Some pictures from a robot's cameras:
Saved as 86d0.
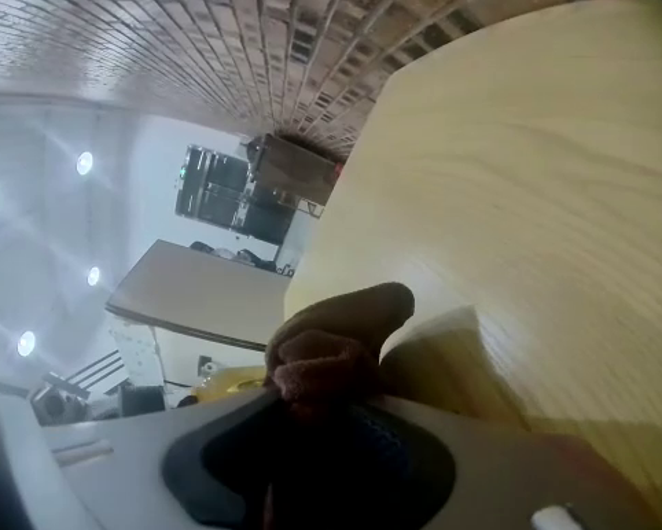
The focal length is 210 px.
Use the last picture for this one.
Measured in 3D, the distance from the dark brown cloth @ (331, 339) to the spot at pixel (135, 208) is 640.8 centimetres.
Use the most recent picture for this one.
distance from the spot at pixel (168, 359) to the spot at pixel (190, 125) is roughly 500.7 centimetres
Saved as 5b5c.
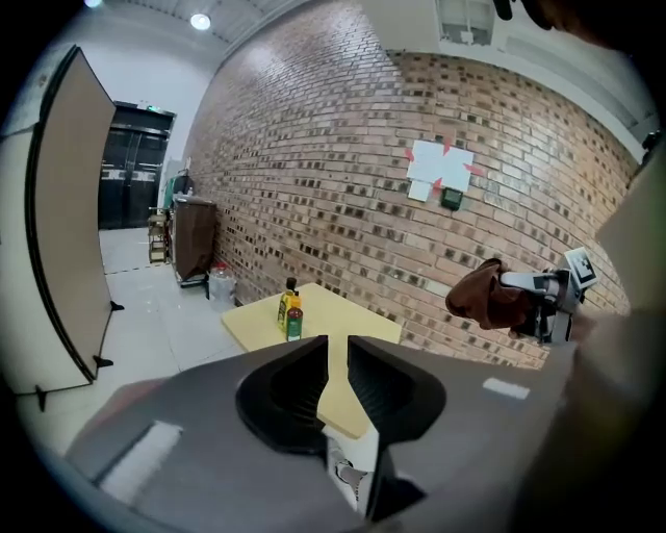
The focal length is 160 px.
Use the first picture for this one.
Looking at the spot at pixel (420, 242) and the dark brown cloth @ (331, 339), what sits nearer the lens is the dark brown cloth @ (331, 339).
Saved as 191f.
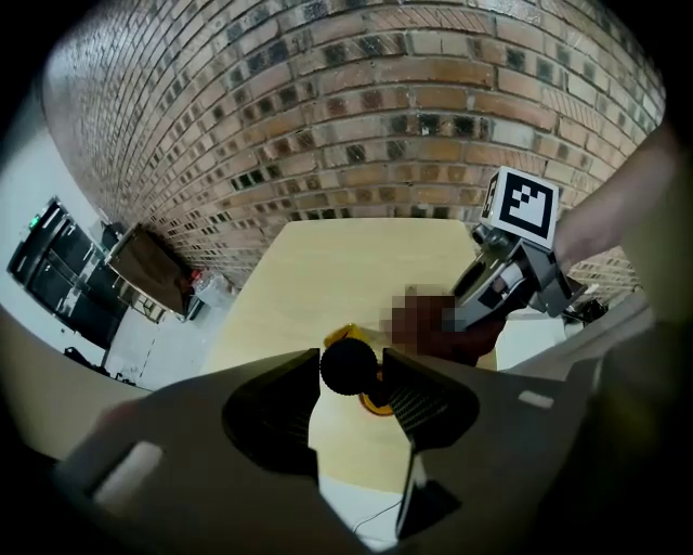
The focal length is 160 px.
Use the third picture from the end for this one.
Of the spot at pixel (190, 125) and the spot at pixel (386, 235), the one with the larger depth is the spot at pixel (190, 125).
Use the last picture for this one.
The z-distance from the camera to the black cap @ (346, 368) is 8.6 centimetres.
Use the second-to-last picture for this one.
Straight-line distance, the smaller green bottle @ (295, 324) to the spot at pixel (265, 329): 13.6 centimetres.
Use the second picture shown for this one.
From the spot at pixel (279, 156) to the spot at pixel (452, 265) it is 135.5 centimetres.
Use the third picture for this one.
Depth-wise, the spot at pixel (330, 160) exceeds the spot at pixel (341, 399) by 16.2 centimetres.
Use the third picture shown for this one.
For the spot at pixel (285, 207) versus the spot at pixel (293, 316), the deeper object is the spot at pixel (285, 207).
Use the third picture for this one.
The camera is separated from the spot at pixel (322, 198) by 48.5 centimetres.
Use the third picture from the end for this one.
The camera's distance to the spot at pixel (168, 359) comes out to 129.1 centimetres.
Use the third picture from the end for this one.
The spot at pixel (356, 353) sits 9.4 centimetres from the camera.
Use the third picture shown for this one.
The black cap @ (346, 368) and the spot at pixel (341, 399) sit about 20.2 centimetres from each other.
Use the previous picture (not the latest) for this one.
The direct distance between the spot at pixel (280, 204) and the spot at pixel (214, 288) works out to 107.3 centimetres.
